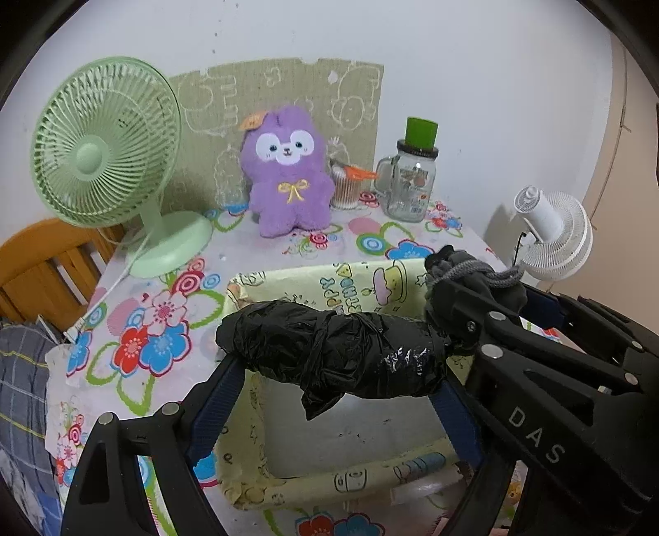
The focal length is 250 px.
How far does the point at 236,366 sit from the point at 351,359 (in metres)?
0.050

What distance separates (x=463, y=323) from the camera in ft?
0.328

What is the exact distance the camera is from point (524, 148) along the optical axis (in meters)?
0.498

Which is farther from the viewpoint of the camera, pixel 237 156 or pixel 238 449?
pixel 237 156

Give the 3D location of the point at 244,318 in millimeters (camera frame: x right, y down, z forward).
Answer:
(-40, 14, 109)

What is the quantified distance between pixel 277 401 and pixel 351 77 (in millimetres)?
503

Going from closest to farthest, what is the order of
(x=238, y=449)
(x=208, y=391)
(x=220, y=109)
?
1. (x=208, y=391)
2. (x=238, y=449)
3. (x=220, y=109)

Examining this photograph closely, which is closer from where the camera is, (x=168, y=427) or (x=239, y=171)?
(x=168, y=427)

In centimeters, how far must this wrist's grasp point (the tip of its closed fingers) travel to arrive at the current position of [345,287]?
8.3

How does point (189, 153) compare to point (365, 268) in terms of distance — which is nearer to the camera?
point (365, 268)

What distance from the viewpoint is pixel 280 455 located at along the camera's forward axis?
17.1 centimetres

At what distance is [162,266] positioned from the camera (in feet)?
1.045

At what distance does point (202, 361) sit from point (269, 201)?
0.240 metres

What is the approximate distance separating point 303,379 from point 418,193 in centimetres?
38.1

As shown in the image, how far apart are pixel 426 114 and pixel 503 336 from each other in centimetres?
53.2

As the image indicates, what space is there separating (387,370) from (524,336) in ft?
0.181

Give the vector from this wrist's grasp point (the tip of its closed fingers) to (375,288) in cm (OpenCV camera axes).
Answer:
(3.7, -3.5, 8.2)

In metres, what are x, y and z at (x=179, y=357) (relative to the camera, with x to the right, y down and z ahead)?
(-0.166, 0.076, 0.233)

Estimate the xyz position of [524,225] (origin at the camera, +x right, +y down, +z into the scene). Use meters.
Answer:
(0.526, -0.172, 0.532)

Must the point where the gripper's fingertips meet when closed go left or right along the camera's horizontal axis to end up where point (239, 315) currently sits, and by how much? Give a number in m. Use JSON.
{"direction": "left", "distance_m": 0.043}

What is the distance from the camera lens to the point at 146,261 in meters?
0.312

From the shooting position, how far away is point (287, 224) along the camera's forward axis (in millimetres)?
373

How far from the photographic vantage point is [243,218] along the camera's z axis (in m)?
0.427

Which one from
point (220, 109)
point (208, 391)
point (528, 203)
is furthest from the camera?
point (528, 203)

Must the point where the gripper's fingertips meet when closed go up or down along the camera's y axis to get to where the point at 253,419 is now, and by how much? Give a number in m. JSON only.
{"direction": "down", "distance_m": 0.053}

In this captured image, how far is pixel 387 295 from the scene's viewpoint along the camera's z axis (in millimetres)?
219

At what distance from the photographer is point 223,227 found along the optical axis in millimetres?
407
